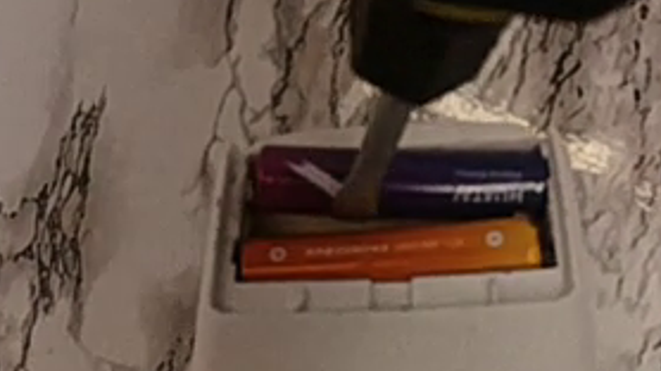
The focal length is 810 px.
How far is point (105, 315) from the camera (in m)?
0.220
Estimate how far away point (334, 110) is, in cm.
20.3
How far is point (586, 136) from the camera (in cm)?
17.8
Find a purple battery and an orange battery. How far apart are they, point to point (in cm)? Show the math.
Purple battery: pixel (455, 184), depth ≈ 11.5 cm
Orange battery: pixel (471, 248), depth ≈ 10.9 cm
Offset in the image plane ≈ 0.8 cm
Depth offset = 11.5 - 10.9 = 0.6 cm
Straight-line distance = √(offset in the image plane² + depth offset²) = √(0.8² + 0.6²) = 1.0 cm
